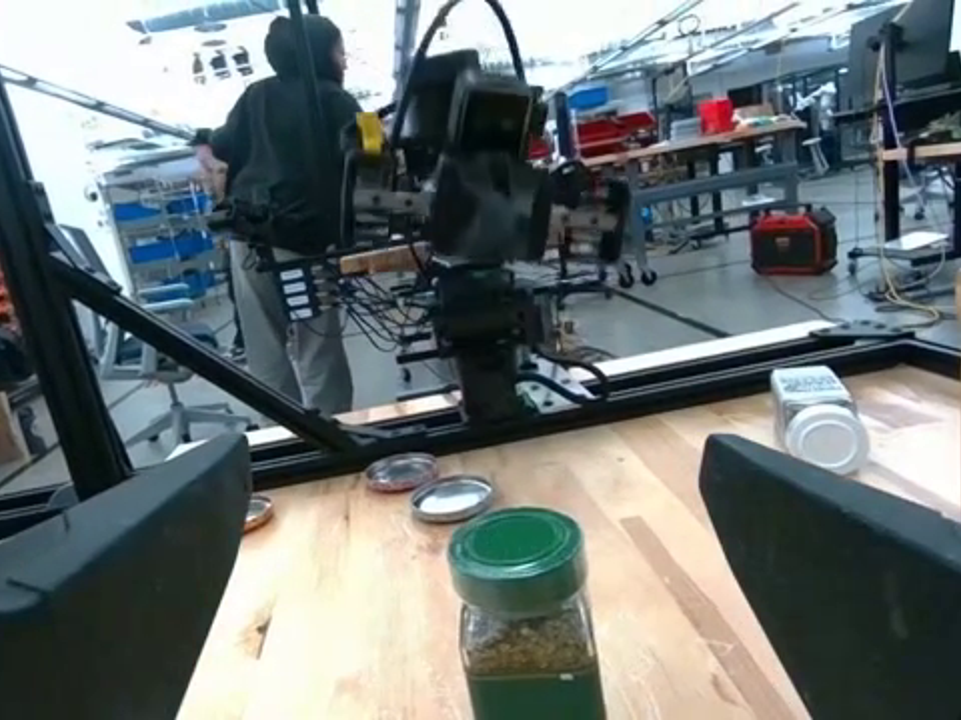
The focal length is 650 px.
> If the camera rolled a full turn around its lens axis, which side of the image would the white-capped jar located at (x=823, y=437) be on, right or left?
right
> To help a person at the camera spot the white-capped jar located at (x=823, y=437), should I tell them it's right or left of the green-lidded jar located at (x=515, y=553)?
right
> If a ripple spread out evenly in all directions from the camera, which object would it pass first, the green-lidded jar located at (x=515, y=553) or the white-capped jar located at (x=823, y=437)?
the green-lidded jar
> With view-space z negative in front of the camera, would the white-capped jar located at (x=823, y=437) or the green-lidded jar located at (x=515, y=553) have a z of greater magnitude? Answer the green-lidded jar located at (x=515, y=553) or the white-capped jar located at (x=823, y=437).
the white-capped jar
